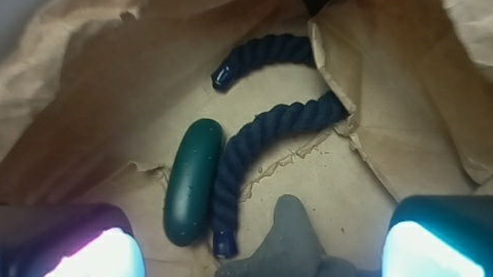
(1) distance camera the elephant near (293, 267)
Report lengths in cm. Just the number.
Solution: 15.6
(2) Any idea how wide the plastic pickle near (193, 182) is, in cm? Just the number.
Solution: 2.4
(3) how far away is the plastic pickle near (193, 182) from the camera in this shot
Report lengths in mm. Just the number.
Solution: 181
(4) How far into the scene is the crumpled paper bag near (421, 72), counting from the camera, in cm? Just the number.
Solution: 18.8
